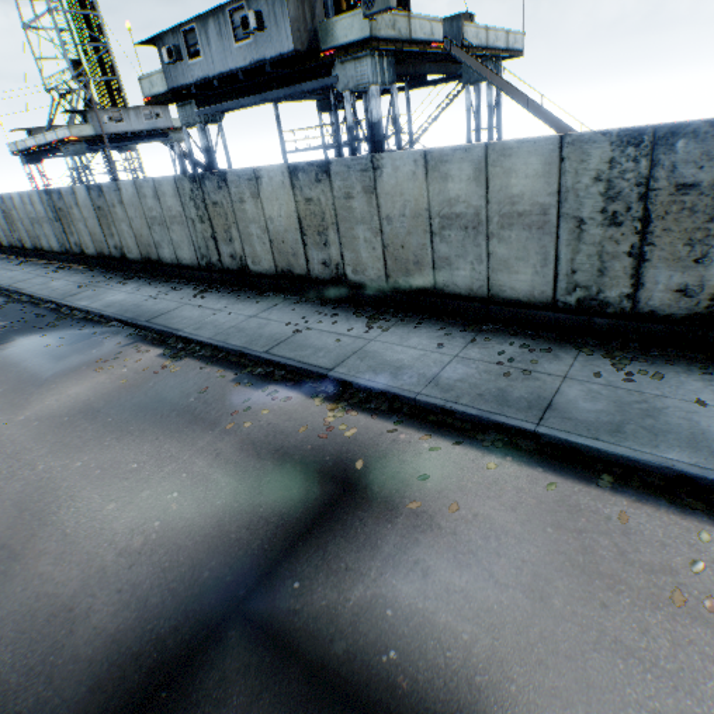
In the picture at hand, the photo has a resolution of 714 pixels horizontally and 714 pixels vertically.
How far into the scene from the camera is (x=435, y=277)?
944cm

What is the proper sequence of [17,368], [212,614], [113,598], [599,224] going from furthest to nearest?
[17,368] → [599,224] → [113,598] → [212,614]

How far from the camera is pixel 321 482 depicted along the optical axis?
6.05 metres

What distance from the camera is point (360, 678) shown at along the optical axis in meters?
3.95

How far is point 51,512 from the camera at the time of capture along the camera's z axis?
246 inches

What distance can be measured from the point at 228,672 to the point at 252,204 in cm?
1039

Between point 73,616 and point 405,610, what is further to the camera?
point 73,616

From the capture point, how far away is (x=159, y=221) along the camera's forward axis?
1480 cm

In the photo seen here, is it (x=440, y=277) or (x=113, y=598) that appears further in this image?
(x=440, y=277)

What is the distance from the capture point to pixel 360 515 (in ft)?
18.0

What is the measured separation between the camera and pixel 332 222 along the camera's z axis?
34.2 ft

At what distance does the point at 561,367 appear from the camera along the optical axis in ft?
24.1

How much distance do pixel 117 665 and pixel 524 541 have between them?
4.12 m

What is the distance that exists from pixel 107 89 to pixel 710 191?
1975 inches

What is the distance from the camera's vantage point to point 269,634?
4.37m

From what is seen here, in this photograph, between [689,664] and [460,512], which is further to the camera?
[460,512]

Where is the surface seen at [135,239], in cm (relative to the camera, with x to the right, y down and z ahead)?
(-818, -437, 1629)

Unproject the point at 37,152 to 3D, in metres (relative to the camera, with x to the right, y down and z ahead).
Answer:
(-29.26, -18.79, 39.79)

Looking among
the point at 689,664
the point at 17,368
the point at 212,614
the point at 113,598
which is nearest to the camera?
the point at 689,664

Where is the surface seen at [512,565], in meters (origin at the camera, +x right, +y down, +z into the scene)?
(1.55, 2.07, 4.66)

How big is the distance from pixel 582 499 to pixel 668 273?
4.04m

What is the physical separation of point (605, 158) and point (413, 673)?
23.3 ft

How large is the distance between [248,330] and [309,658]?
7533 mm
